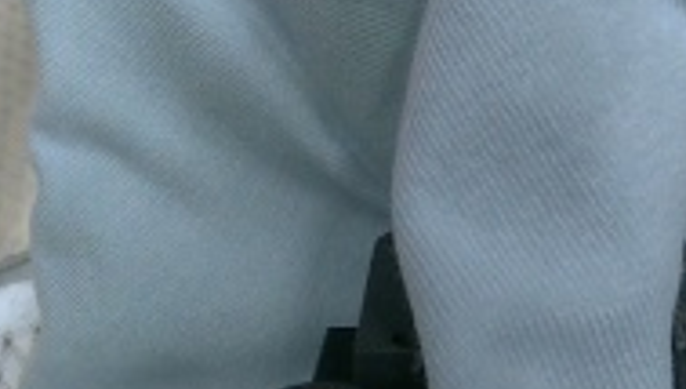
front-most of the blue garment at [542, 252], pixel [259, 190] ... the blue garment at [542, 252]
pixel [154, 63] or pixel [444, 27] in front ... pixel [444, 27]
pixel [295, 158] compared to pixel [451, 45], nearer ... pixel [451, 45]
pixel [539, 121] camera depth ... 2.8 inches
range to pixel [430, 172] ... 3.0 inches
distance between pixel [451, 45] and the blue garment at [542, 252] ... 0.9 inches
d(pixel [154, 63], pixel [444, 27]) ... 2.2 inches
